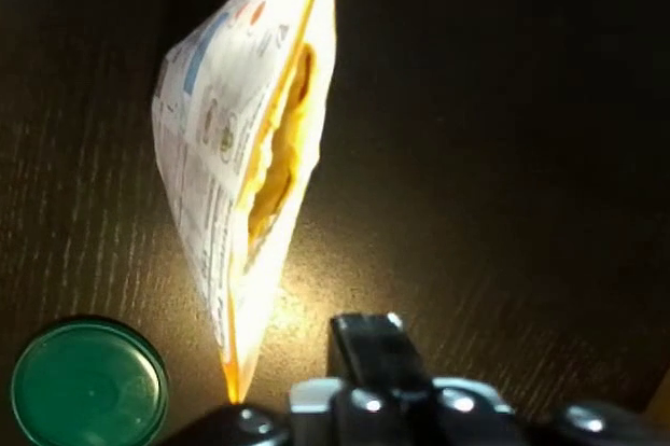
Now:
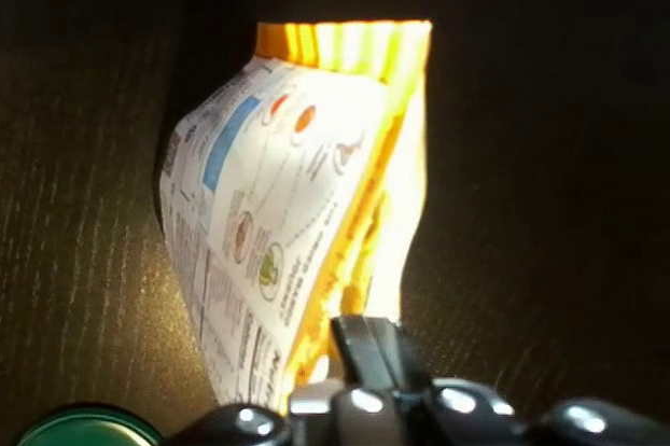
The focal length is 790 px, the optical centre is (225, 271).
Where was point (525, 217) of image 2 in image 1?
[486, 149]
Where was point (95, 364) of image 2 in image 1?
[94, 279]
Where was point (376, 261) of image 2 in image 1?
[304, 119]
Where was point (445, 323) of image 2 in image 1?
[411, 246]
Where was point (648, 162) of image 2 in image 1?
[600, 99]
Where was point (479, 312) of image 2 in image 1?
[445, 238]
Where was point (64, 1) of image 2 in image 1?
out of view
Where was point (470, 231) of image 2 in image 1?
[435, 161]
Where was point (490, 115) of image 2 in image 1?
[453, 53]
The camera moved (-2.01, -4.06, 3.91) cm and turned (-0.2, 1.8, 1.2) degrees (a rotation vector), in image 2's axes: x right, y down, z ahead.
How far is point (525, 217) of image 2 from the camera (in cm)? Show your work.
Match in image 1: (486, 149)
Lens distortion: small
Corrected for the turn = (486, 149) rotated by (0.2, -1.8, -1.2) degrees = (456, 142)
Parallax in y = 142 - 217 = -75 px
Pixels from centre = 142 - 271 = -129 px
Depth = (focal length * move down - pixels from centre * move ahead) / parallax = (790 * (-4.06) - (-129) * 3.91) / (-75) = (-3207.4 - (-504.39)) / (-75) = -2703.01 / (-75) = 36.0 cm
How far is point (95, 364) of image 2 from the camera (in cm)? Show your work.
Match in image 1: (94, 279)
Lens distortion: small
Corrected for the turn = (94, 279) rotated by (0.2, -1.8, -1.2) degrees = (69, 279)
Parallax in y = 279 - 364 = -85 px
Pixels from centre = 279 - 271 = 8 px
Depth = (focal length * move down - pixels from centre * move ahead) / parallax = (790 * (-4.06) - 8 * 3.91) / (-85) = (-3207.4 - 31.28) / (-85) = -3238.68 / (-85) = 38.1 cm
